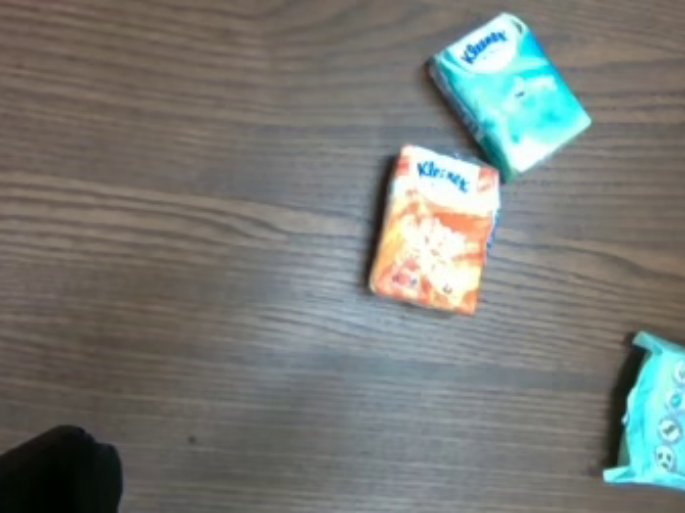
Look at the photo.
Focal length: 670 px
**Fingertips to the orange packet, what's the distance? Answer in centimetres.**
22.8 cm

